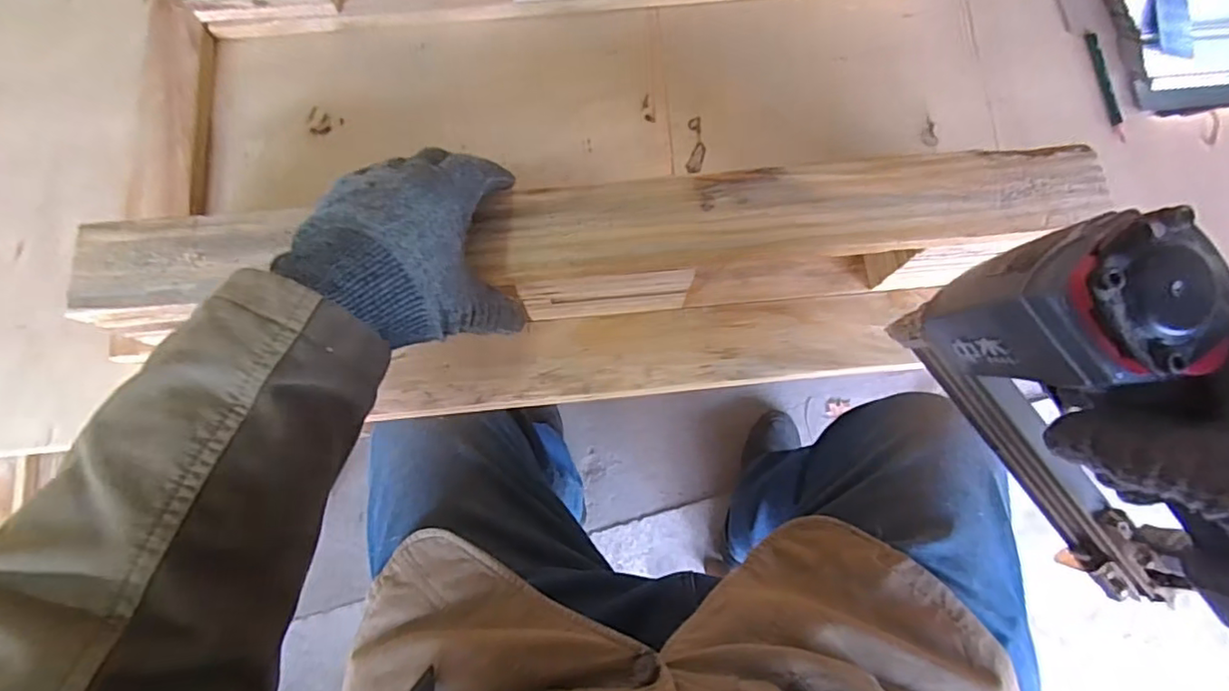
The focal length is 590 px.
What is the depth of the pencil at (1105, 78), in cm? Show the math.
Edges: (1089, 31), (1121, 137)
Real size across the view ≈ 9.9 cm
Size in pixels = √((1121 - 1089)² + (137 - 31)²) = 111 px
Depth = focal length × real size / size in pixels = 590 × 9.9 / 111 = 52.6 cm
